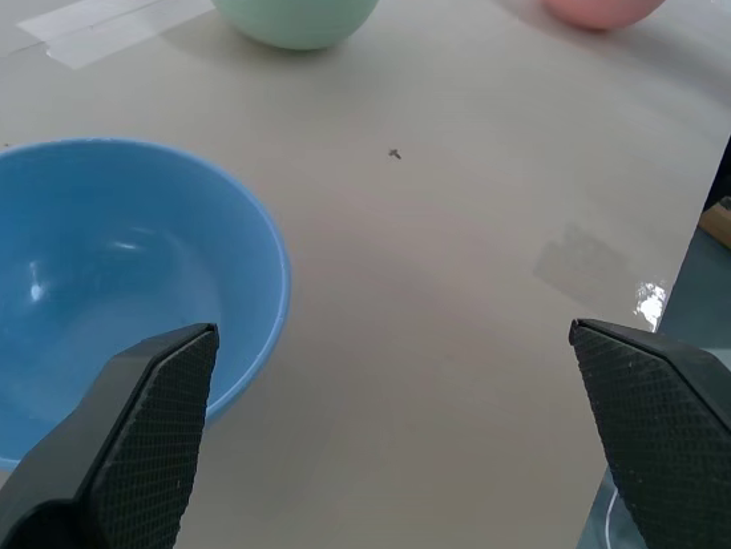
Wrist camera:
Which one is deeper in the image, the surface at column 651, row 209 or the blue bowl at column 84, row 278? That would be the surface at column 651, row 209.
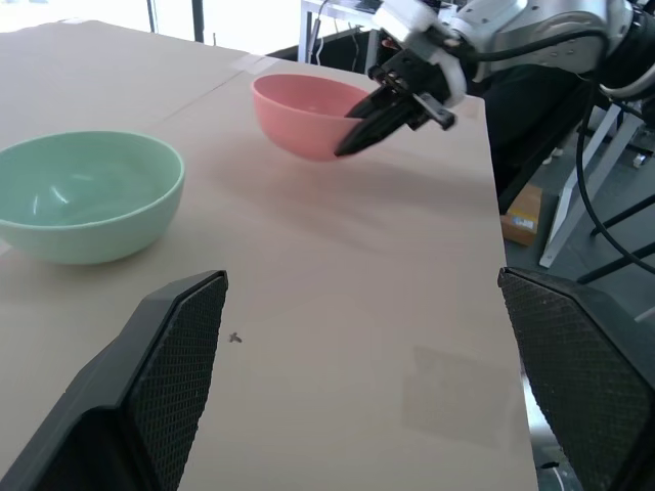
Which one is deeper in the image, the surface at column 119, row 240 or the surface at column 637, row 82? That would be the surface at column 637, row 82.
